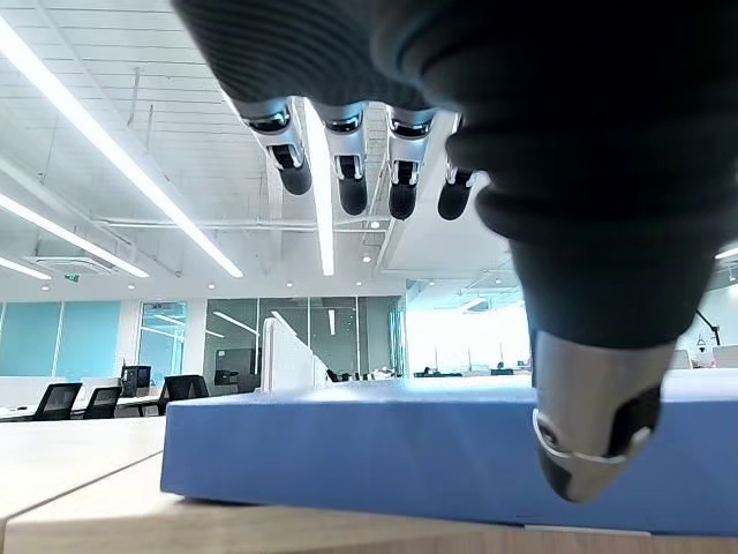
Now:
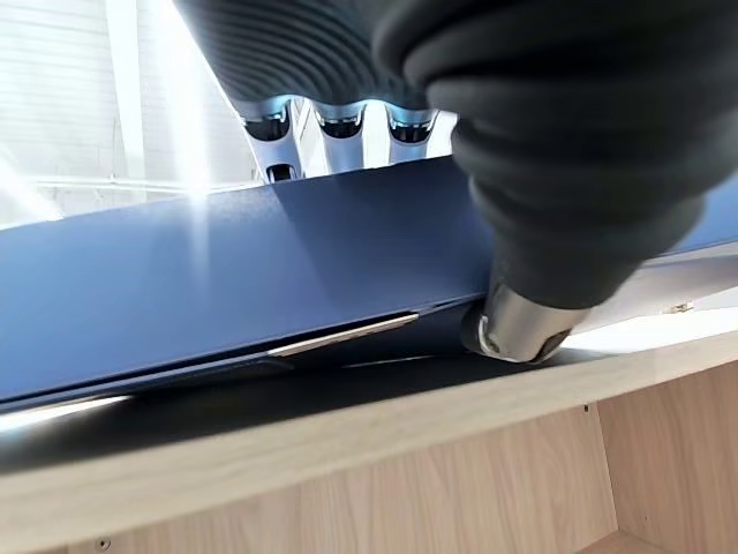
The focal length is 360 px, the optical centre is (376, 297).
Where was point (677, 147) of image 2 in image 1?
on the gripper
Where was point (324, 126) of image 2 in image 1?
on the gripper
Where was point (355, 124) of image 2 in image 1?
on the gripper
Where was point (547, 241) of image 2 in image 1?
on the gripper
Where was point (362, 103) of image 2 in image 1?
on the gripper
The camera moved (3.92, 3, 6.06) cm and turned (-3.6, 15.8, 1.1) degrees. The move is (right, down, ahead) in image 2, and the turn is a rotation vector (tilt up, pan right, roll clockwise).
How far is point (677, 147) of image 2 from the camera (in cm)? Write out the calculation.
Match in image 1: it moves with the camera, so can't triangulate
Depth ≈ 4.9 cm
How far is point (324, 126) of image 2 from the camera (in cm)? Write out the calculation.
Match in image 1: it moves with the camera, so can't triangulate
Depth ≈ 10.8 cm
